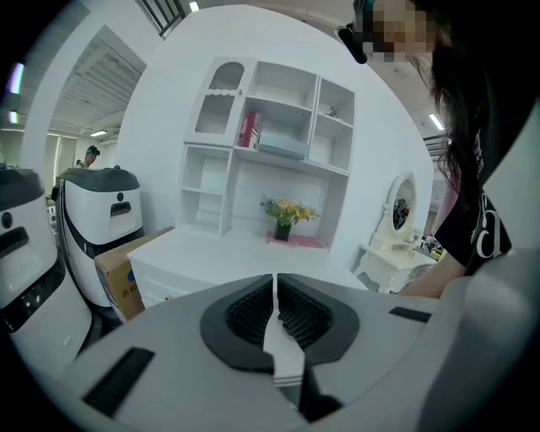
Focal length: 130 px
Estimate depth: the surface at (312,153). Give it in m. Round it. 0.89
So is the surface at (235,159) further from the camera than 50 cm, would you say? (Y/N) Y
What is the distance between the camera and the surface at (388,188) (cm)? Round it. 101
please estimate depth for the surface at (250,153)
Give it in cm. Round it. 68
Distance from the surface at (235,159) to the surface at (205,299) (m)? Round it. 0.78
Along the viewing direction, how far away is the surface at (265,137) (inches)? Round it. 22
